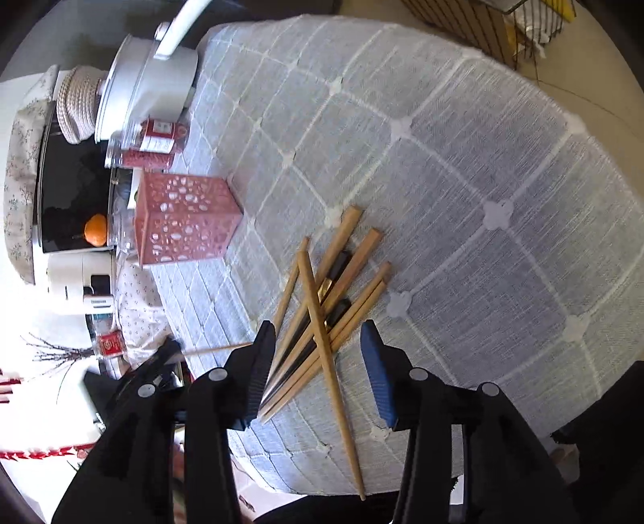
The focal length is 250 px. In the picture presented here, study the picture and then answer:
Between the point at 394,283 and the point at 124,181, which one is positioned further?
the point at 124,181

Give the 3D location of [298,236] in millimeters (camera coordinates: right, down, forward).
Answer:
(-15, -24, 191)

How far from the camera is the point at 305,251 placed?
0.18 metres

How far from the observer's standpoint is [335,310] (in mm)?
166

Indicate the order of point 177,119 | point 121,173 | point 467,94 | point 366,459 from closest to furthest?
1. point 467,94
2. point 366,459
3. point 177,119
4. point 121,173

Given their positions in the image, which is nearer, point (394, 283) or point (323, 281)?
point (394, 283)

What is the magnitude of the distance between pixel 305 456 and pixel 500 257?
0.26 metres

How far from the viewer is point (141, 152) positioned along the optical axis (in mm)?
348

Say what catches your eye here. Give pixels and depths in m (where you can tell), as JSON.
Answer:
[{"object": "pink perforated holder", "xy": [183, 216], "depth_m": 0.199}, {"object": "grey checked tablecloth", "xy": [463, 169], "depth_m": 0.103}, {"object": "white pot", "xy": [149, 81]}]

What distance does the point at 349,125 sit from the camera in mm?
148

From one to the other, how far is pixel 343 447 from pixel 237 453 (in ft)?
1.00

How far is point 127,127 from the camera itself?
10.48 inches

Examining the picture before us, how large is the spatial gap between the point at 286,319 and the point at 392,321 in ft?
0.33

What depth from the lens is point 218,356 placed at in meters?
0.32

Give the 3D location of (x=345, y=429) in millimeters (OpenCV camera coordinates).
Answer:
(22, 131, 167)

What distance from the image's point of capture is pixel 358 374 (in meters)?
0.16

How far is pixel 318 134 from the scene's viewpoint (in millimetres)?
167

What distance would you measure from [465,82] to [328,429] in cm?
27.2
